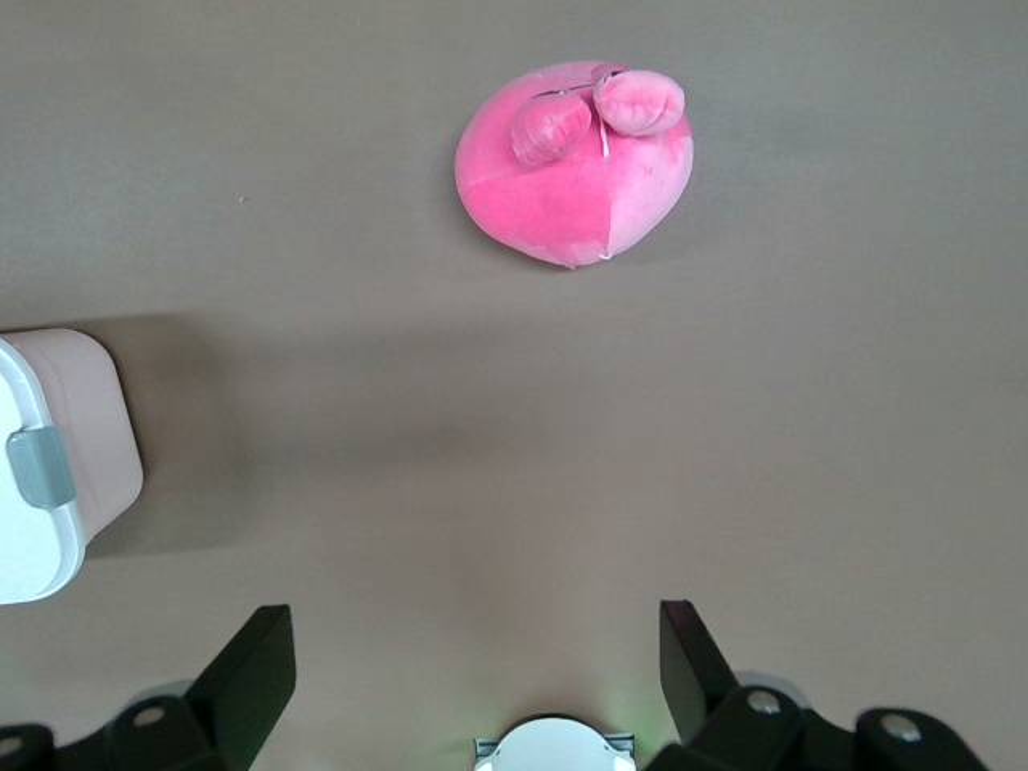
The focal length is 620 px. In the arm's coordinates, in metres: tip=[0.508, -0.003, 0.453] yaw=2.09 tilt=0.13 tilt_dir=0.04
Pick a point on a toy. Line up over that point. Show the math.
Toy: pixel (572, 164)
Going straight down, the gripper lands at: (530, 341)
Offset right in the picture ≈ 0.035 m
Offset up in the picture ≈ 0.146 m
Picture right, in the arm's axes = (cos(yaw), sin(yaw)) = (cos(2.09), sin(2.09)) = (-0.496, 0.868)
Picture up, in the arm's axes = (-sin(yaw), cos(yaw)) = (-0.868, -0.496)
Move = offset right · picture right + offset up · picture up = 0.035 · (-0.496, 0.868) + 0.146 · (-0.868, -0.496) = (-0.144, -0.042) m
Goal = tip + move = (0.508, -0.003) + (-0.144, -0.042) = (0.364, -0.045) m
Length of the move = √((-0.144)² + (-0.042)²) = 0.150 m
Already lined up (within 0.02 m)? 0.150 ≥ 0.02, so no
